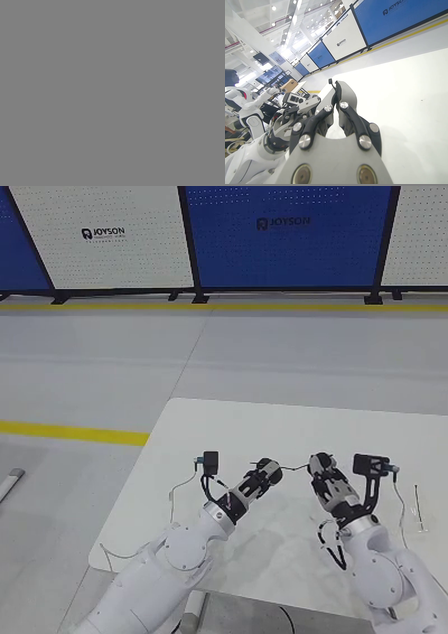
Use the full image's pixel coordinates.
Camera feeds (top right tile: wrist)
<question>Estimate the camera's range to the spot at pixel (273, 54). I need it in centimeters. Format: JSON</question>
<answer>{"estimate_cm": 413.9}</answer>
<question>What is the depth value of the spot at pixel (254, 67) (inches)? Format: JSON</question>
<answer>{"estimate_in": 152.1}</answer>
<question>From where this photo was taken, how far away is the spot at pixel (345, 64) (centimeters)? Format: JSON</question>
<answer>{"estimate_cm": 261.0}</answer>
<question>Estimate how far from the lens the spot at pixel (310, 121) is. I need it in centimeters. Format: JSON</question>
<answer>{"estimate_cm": 7.4}</answer>
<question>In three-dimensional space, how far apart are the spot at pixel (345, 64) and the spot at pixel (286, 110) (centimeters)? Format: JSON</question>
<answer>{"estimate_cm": 260.2}</answer>
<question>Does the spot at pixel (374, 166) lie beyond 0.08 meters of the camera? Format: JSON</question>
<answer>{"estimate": false}</answer>
